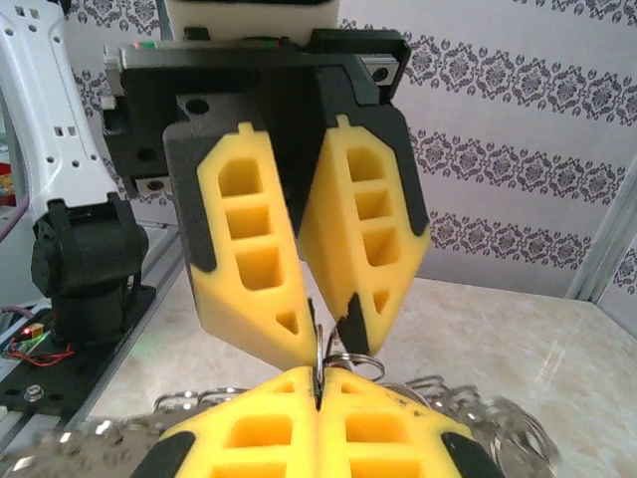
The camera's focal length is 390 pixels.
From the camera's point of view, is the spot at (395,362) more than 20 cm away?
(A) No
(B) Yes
(B)

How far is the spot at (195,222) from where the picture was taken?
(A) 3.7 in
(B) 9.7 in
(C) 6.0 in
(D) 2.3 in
(A)

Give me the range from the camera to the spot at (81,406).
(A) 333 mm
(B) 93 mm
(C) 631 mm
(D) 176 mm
(A)

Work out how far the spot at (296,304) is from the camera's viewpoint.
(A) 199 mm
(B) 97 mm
(B)

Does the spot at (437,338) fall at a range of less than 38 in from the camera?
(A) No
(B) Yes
(B)

